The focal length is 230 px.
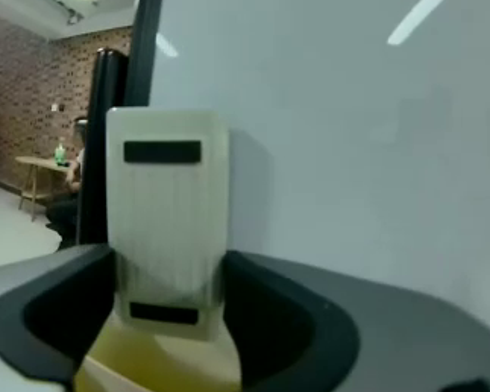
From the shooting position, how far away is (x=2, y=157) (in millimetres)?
2433

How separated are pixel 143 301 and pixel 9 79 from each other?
472.1cm

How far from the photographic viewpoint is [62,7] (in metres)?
1.789

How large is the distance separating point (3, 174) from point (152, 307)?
14.884 ft

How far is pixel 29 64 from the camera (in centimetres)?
214.7

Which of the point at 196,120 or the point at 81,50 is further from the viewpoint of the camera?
the point at 81,50

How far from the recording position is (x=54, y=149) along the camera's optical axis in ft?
7.848

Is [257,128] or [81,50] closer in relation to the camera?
[257,128]

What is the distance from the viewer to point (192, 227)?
0.330 ft

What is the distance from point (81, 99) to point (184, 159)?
10.463ft

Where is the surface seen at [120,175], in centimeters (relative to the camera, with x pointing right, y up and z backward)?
(-5.3, 0.7, -9.0)

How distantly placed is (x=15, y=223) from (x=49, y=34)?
9.421 feet

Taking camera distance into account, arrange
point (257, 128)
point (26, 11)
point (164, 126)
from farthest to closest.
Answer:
point (26, 11) → point (257, 128) → point (164, 126)

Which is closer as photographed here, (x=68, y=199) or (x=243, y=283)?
(x=243, y=283)

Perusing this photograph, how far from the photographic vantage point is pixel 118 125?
0.277 feet

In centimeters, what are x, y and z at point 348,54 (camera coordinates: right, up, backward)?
(6.5, 7.6, -12.0)

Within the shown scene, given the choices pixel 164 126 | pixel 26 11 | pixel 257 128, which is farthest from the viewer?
pixel 26 11

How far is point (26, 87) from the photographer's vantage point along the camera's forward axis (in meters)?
2.221

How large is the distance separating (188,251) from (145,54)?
0.366 ft

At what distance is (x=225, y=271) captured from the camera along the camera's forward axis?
0.367ft

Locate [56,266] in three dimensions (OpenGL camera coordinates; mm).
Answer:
(-66, -31, -68)

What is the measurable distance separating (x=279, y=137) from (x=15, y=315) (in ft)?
0.441

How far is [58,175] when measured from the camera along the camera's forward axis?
2420 millimetres
